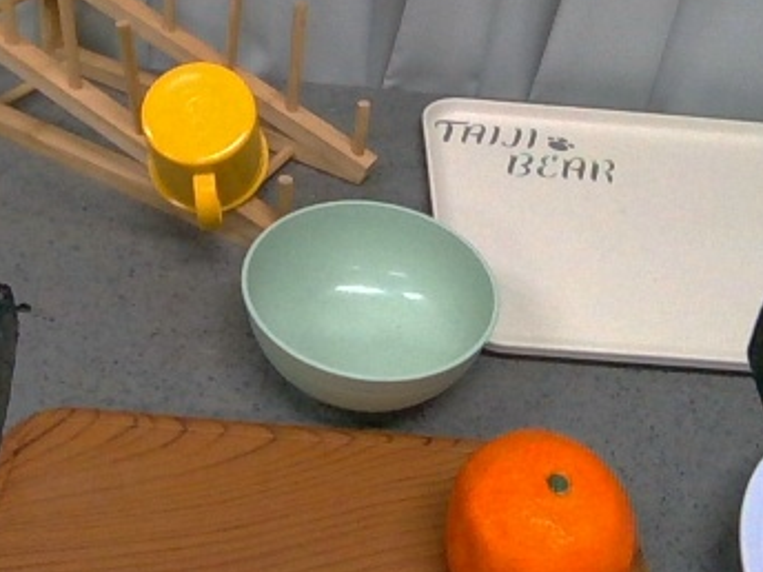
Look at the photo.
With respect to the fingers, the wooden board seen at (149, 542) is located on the left.
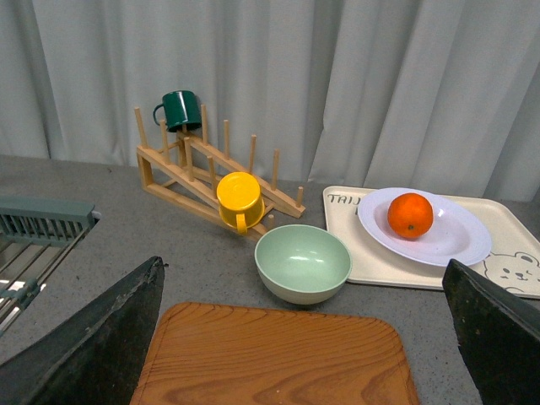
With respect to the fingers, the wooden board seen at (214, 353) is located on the left.
